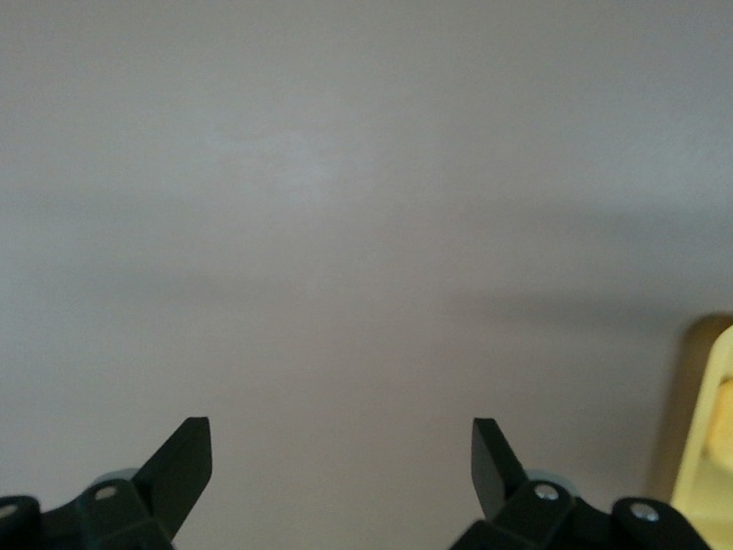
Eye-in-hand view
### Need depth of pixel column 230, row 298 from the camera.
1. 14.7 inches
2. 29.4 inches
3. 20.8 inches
3

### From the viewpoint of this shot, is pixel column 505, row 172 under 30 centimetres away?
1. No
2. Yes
1

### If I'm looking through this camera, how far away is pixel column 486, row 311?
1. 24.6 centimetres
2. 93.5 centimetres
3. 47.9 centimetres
3

